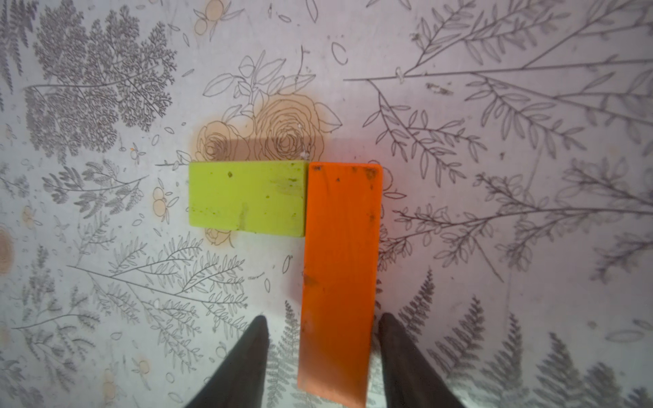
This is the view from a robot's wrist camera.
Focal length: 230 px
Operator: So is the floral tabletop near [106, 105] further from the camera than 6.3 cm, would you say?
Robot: Yes.
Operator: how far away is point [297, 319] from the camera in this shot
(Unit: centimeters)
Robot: Around 11.3 cm.
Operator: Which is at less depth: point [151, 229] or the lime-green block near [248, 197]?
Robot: I'd say the lime-green block near [248, 197].
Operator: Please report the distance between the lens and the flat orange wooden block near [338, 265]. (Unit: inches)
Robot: 3.4 in.
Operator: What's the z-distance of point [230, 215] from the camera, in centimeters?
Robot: It's 10.4 cm away.
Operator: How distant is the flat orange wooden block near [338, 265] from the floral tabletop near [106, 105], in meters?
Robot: Roughly 0.181 m.
